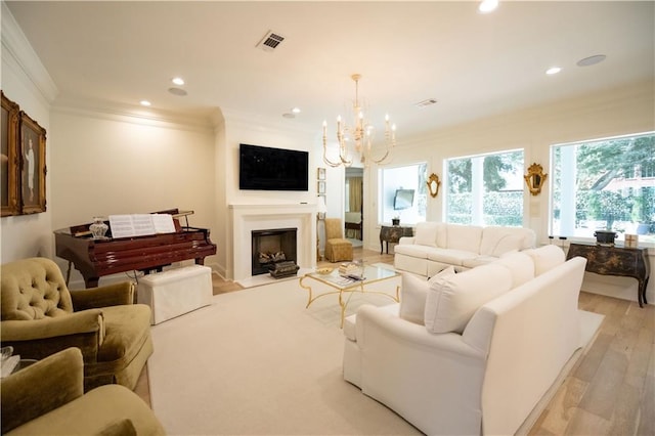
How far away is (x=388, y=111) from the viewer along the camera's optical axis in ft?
14.8

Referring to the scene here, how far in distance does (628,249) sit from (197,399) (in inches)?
198

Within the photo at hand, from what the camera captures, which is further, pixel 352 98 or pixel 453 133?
pixel 453 133

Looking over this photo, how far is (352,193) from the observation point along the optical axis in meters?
9.27

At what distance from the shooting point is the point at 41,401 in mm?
1180

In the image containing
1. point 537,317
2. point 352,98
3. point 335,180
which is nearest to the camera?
point 537,317

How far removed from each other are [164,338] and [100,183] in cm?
291

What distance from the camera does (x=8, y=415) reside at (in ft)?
3.59

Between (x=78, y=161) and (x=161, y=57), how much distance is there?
2.42m

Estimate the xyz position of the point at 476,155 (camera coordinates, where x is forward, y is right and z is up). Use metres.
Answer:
(5.30, 2.81, 1.19)

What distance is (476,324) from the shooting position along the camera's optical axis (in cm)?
137

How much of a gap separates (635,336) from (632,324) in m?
0.36

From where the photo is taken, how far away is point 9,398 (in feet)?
3.62

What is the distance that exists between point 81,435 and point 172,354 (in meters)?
1.51

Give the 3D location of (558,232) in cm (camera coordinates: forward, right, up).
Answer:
(448, 369, -24)

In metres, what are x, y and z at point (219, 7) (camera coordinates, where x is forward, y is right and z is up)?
(2.11, -0.81, 1.58)

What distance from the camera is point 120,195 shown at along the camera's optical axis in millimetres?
4383

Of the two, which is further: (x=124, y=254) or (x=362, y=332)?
(x=124, y=254)

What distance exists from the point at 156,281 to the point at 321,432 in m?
2.39

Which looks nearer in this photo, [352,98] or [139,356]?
[139,356]

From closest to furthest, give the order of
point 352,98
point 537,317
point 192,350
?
point 537,317
point 192,350
point 352,98

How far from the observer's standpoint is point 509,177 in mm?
5051

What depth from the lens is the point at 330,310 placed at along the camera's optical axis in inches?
135
